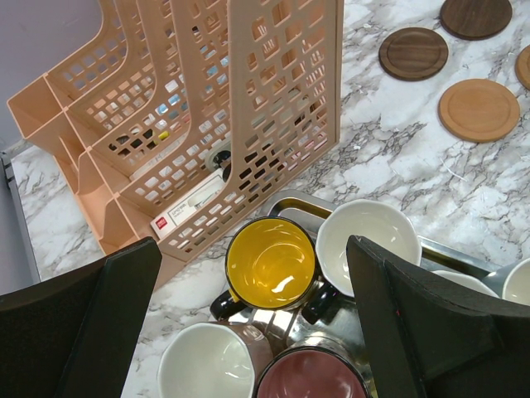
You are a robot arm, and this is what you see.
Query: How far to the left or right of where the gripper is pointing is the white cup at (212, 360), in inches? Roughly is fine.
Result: 2 in left.
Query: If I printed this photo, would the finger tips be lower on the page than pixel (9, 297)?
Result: No.
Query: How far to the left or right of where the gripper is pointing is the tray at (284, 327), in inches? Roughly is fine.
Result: 1 in right.
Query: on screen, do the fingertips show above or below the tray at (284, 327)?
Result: Above.
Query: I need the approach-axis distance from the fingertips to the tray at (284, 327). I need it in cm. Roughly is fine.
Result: 4 cm.
